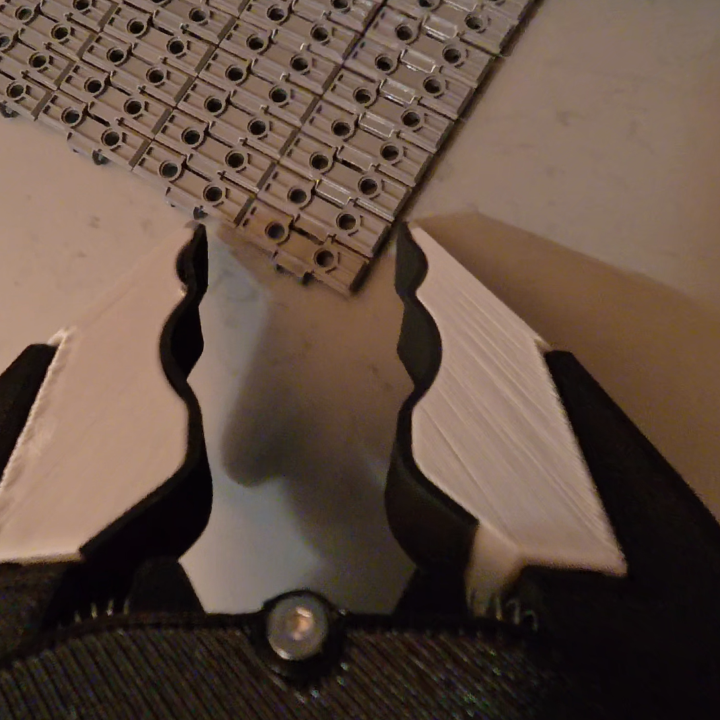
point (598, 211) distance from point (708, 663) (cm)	12.1
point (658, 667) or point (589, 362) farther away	point (589, 362)
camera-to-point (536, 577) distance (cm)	6.7
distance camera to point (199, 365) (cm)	14.9
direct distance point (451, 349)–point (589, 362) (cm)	6.9
